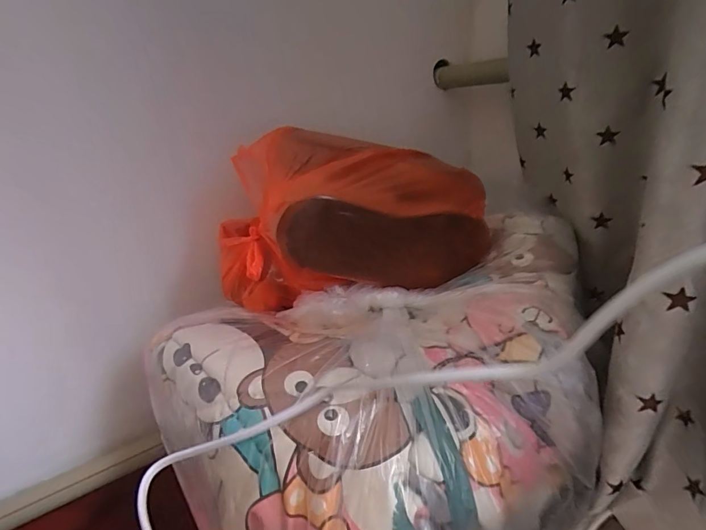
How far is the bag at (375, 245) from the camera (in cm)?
43.1
